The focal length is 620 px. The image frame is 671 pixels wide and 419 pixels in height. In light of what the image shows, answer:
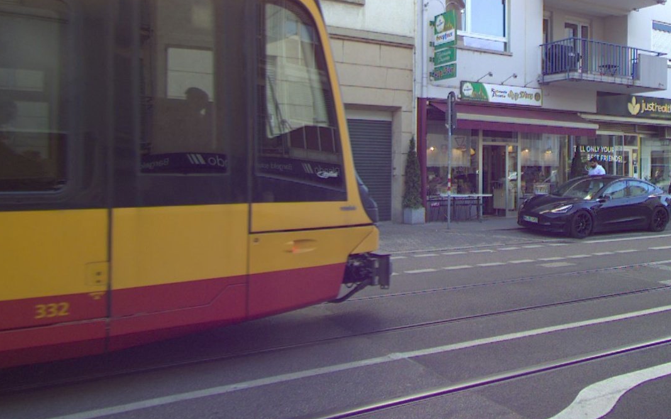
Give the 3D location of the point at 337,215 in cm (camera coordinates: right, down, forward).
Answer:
(3, 4, 510)

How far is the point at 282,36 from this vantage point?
15.3 feet

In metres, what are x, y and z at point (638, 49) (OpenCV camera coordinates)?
(9.47, -4.79, 17.92)

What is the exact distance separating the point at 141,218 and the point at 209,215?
0.43m

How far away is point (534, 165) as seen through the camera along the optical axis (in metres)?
20.3

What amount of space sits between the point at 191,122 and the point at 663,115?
21188 mm

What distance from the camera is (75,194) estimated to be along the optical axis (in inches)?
165

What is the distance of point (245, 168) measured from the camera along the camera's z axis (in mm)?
4625

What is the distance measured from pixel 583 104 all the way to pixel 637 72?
193 centimetres

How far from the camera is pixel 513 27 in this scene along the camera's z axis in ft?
57.8

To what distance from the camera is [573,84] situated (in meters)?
18.8

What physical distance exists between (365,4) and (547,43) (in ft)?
46.4

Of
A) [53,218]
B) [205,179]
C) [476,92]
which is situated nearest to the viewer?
[53,218]

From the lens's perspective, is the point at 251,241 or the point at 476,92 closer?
the point at 251,241

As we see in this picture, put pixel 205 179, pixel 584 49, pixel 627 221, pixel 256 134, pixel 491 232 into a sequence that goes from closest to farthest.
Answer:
pixel 205 179, pixel 256 134, pixel 491 232, pixel 627 221, pixel 584 49

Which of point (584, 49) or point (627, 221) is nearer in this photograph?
point (627, 221)

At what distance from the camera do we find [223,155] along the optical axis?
459 cm

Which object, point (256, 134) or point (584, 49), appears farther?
point (584, 49)

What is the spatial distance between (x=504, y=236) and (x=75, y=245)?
35.2ft

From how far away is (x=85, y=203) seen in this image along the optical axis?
420 centimetres

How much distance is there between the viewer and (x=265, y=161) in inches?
187

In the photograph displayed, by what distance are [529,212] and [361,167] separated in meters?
10.0

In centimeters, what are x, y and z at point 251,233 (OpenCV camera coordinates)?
(-59, 16, 471)
